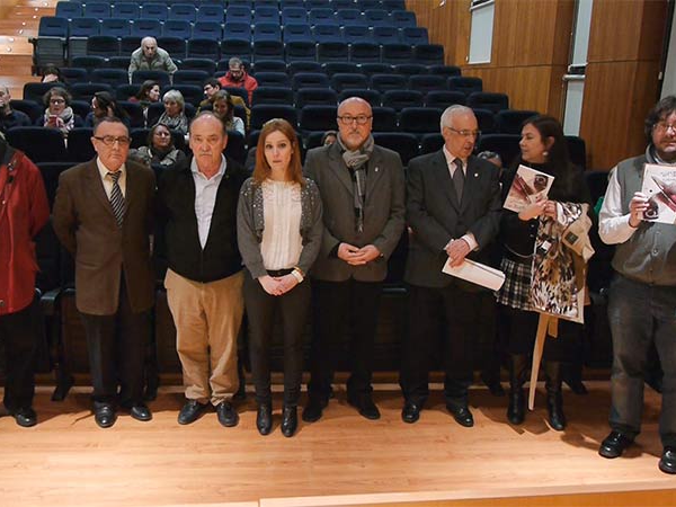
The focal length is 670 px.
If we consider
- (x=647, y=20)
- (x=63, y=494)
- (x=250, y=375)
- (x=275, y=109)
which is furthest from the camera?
(x=275, y=109)

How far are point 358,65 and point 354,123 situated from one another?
4698 millimetres

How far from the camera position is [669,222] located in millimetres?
2085

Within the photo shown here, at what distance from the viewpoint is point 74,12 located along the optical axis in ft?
27.0

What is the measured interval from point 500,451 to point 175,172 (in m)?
1.52

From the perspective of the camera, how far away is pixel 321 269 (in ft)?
8.00

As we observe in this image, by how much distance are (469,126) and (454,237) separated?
15.6 inches

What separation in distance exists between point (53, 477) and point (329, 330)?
3.45 feet

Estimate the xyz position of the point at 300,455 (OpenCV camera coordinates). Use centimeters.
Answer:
(-13, 70, 231)

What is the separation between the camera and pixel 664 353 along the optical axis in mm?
2318

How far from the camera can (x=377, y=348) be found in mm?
2947

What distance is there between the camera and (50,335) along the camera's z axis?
2.68 m

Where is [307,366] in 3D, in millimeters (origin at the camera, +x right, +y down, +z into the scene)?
(-138, 502, 2976)

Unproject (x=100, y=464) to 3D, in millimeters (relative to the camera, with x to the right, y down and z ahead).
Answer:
(-788, 701, 2208)

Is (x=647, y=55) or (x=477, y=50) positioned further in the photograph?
(x=477, y=50)

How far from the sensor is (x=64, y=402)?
104 inches

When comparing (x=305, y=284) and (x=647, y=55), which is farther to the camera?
(x=647, y=55)

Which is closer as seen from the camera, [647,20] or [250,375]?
[250,375]

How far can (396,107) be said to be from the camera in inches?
228

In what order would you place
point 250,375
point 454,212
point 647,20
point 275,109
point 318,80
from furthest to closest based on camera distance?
point 318,80
point 275,109
point 647,20
point 250,375
point 454,212

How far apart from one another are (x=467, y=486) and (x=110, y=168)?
1604 mm

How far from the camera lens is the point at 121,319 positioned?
2460mm

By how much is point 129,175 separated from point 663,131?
1.79 metres
